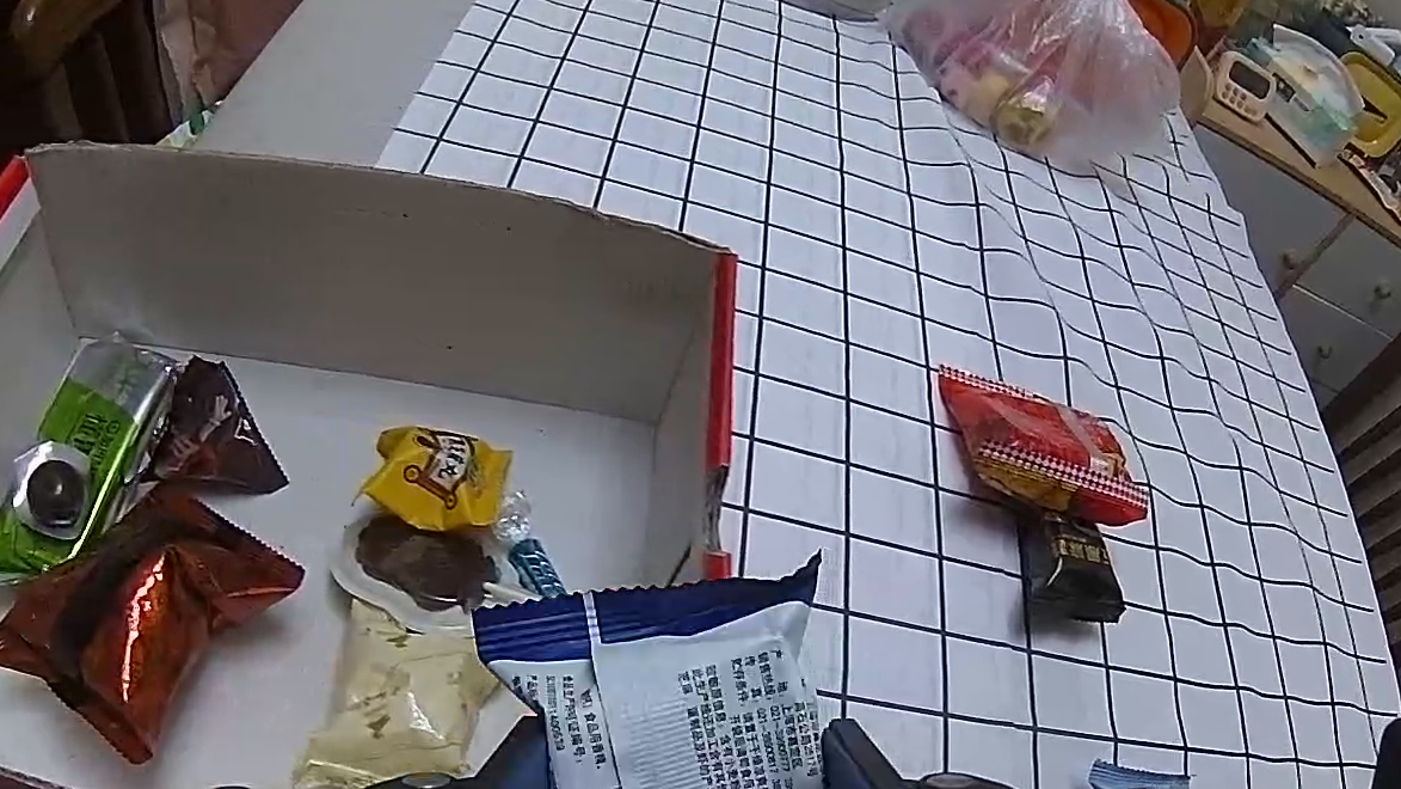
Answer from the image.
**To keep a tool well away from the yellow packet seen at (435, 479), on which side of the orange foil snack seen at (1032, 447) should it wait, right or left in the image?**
right

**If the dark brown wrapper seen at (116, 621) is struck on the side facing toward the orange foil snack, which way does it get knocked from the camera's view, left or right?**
left

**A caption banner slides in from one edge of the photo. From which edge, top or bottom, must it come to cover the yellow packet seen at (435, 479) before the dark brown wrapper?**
top

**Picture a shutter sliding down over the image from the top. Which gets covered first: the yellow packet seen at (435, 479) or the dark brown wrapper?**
the yellow packet

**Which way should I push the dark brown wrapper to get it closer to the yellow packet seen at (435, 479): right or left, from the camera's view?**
right

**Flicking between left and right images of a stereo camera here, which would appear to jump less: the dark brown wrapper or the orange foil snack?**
the orange foil snack

